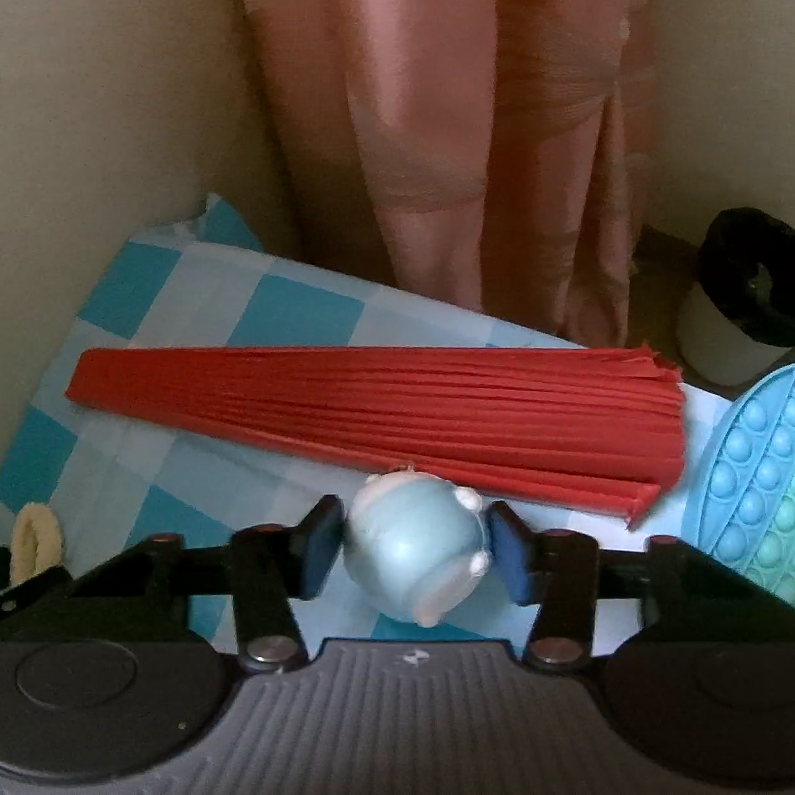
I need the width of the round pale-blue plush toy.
approximately 44 mm
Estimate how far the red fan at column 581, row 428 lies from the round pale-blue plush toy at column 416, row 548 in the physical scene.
approximately 72 mm
